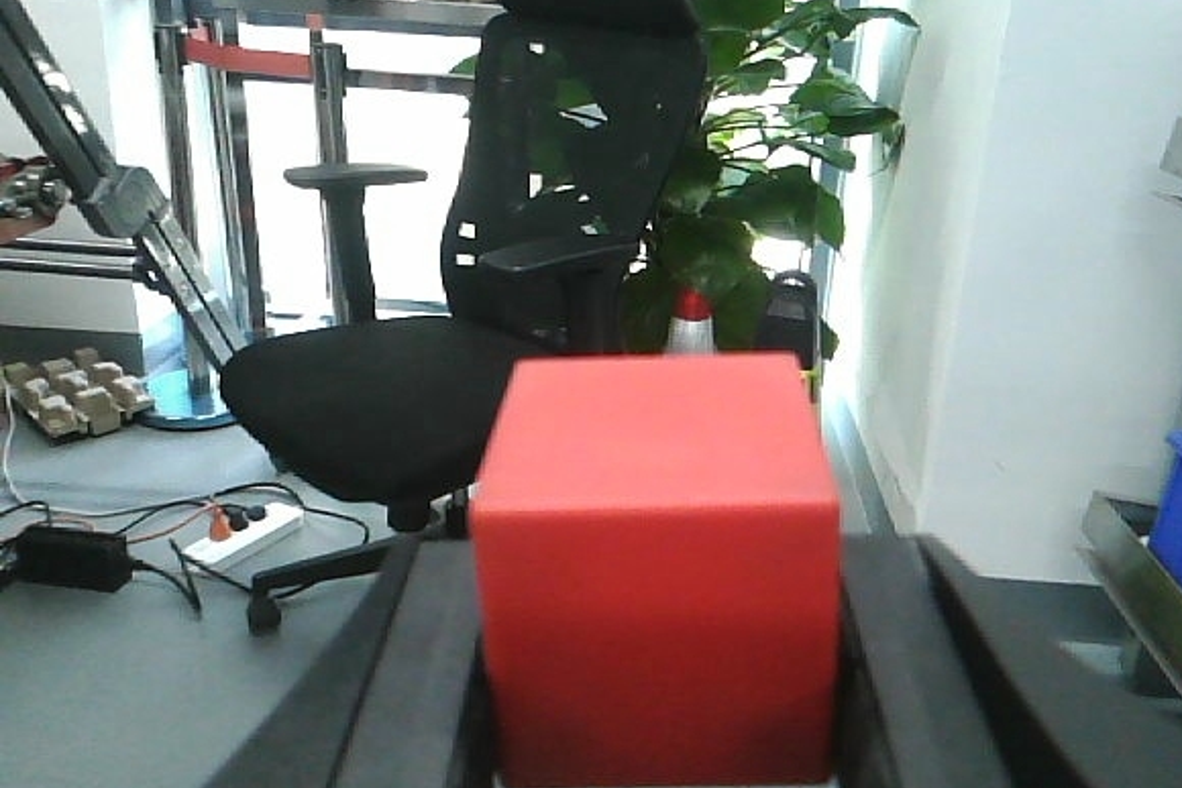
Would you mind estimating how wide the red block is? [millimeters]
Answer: ~32 millimeters.
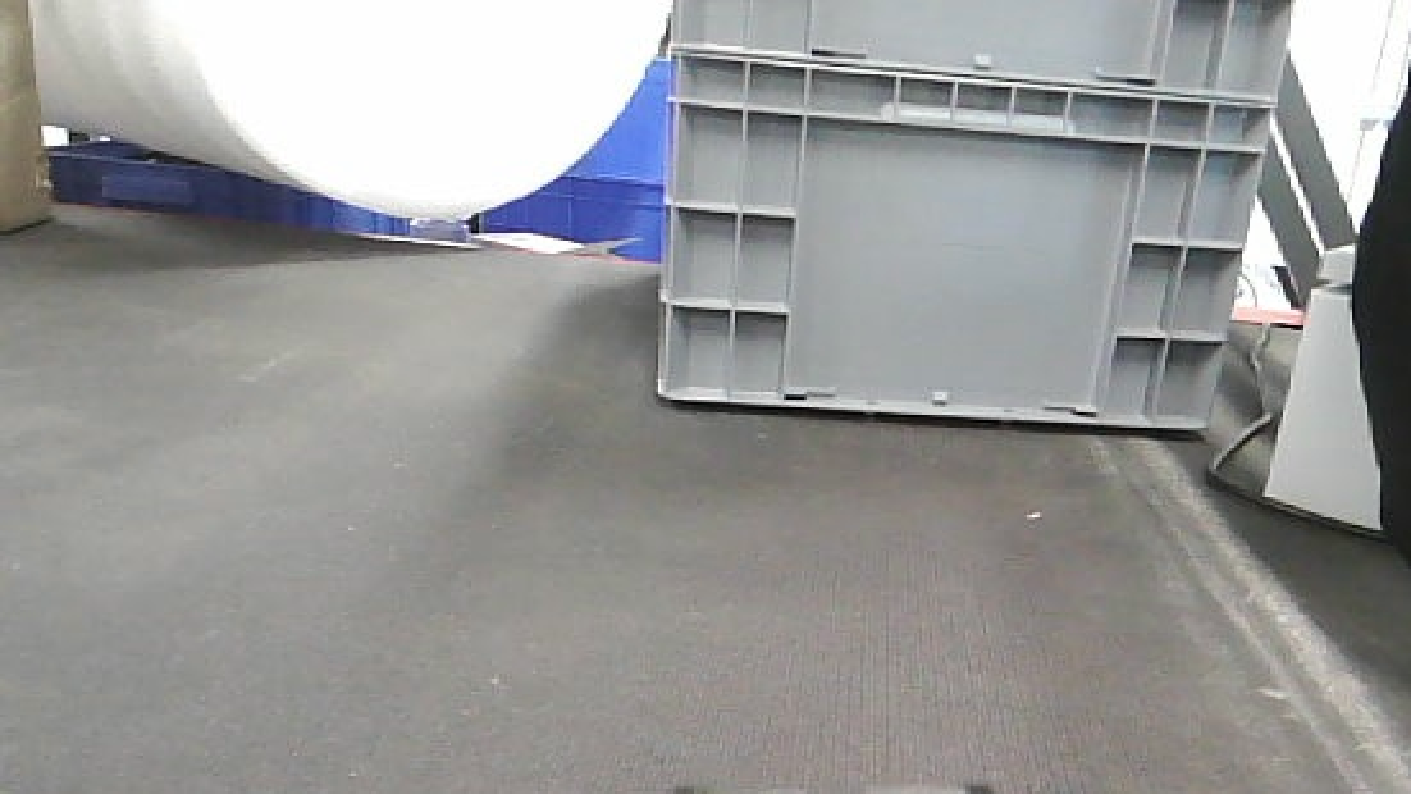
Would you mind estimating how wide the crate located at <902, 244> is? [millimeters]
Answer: ~230 millimeters.
